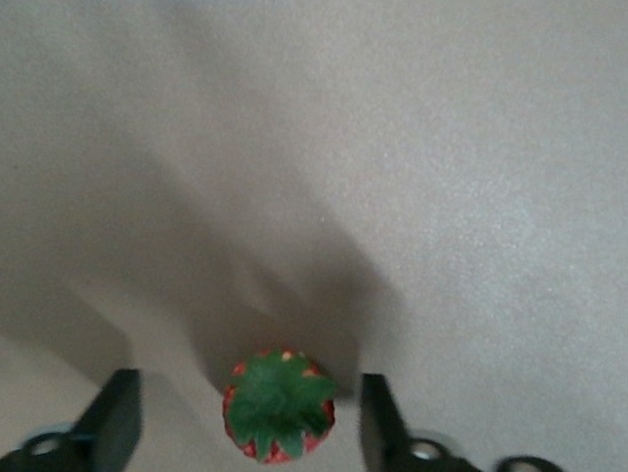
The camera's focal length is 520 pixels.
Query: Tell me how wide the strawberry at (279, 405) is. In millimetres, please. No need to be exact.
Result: About 32 mm.
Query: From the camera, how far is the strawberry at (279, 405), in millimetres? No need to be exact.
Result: About 149 mm.
